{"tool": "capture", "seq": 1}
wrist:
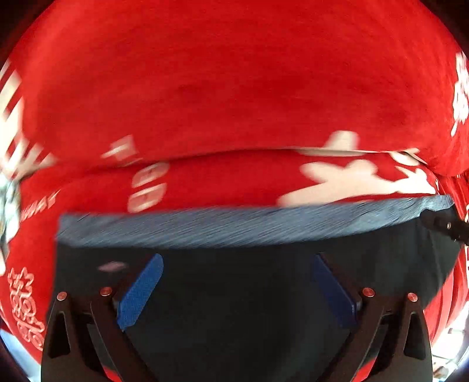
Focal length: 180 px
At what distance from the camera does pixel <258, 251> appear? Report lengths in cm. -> It's 19.1 cm away.
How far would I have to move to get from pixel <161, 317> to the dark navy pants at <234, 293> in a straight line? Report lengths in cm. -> Close to 9.3 cm.
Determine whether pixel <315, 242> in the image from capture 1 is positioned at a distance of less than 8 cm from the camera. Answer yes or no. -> No
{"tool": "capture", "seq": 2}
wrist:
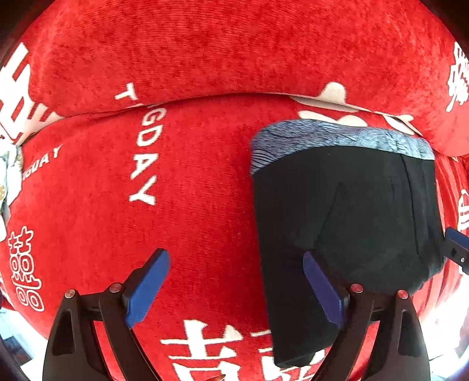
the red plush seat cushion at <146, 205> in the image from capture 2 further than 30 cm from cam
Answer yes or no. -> No
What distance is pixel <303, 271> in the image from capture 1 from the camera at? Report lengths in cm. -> Looks like 18.2 cm.
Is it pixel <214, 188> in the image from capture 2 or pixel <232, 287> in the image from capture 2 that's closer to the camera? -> Pixel <232, 287> in the image from capture 2 is nearer.
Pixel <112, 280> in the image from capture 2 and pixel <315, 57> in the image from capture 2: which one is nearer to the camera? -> Looks like pixel <315, 57> in the image from capture 2.
